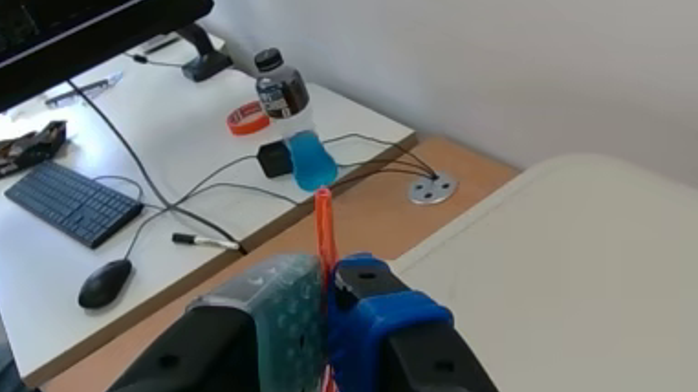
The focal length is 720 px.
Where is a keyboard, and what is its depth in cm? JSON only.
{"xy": [87, 209], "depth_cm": 128.8}
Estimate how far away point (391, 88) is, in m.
1.228
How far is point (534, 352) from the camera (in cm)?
50.0
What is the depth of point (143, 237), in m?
1.184
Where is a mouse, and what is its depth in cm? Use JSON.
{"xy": [103, 286], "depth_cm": 107.6}
